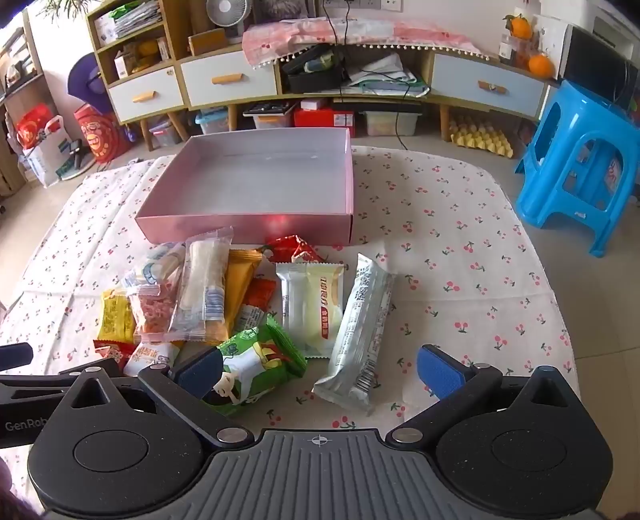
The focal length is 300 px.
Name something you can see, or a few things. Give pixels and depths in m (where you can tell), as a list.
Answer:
- green packet [255, 360]: 0.200 m
- blue plastic stool [576, 167]
- long white bar [360, 332]: 0.228 m
- pink box [248, 227]: 0.306 m

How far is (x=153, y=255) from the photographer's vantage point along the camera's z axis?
0.878ft

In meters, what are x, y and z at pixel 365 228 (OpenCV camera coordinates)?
(0.050, -0.054, 0.334)

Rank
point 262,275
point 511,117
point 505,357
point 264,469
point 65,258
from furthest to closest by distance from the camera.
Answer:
point 511,117 > point 65,258 > point 262,275 > point 505,357 > point 264,469

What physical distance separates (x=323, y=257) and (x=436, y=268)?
0.391ft

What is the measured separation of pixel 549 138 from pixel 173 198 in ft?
3.873

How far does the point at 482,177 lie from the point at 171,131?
4.119 feet

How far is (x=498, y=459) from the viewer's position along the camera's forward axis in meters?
0.042

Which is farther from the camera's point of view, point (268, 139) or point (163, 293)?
point (268, 139)

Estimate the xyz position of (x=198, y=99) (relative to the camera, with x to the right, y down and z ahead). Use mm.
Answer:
(-476, -686, 944)

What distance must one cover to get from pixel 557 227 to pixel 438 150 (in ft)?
1.727

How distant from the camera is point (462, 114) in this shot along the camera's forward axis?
1084 millimetres

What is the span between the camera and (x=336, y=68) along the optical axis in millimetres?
847

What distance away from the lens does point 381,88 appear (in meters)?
0.868

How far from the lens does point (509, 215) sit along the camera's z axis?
33.8 centimetres

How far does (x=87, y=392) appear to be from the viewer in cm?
6.4

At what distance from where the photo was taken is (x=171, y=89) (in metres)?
0.894

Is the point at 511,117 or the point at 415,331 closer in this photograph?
the point at 415,331
